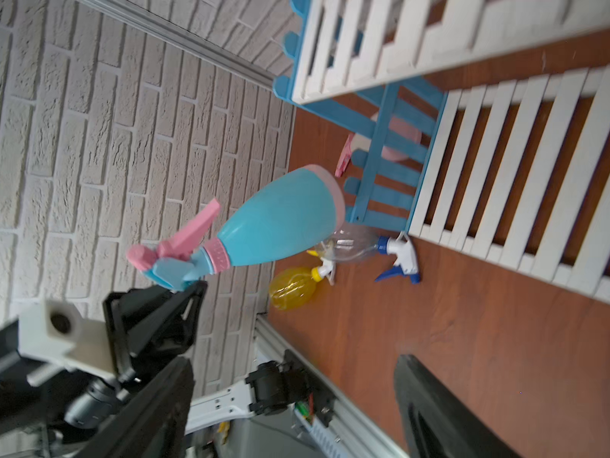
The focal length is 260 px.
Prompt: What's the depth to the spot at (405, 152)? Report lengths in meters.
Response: 0.399

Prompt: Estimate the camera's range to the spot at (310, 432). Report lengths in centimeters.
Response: 60.4

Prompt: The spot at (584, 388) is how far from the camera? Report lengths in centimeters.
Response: 27.6

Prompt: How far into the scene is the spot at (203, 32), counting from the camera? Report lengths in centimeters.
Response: 66.5

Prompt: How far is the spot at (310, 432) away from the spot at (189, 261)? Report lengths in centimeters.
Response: 56.5

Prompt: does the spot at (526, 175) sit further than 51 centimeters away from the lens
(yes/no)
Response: No

